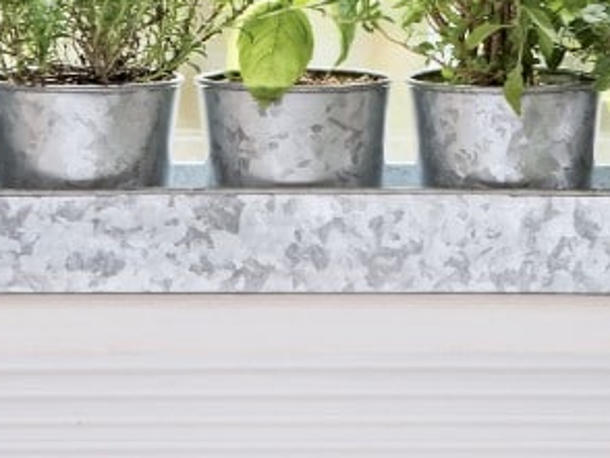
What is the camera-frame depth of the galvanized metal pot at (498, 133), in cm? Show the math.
Opposite edges: (415, 128), (595, 130)
Physical size across the view ≈ 9.5 cm
Size in the image = √((595 − 415)² + (130 − 128)²) = 180 px
Focal length ≈ 4470 px
Distance from the camera = focal length × physical size ÷ size in the image = 4470 × 9.5 ÷ 180 = 235.9 cm
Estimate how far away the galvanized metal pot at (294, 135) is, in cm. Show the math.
Opposite edges: (205, 126), (385, 126)
Physical size across the view ≈ 9.5 cm
Size in the image = 385 − 205 = 180 px
Distance from the camera = focal length × physical size ÷ size in the image = 4470 × 9.5 ÷ 180 = 235.9 cm
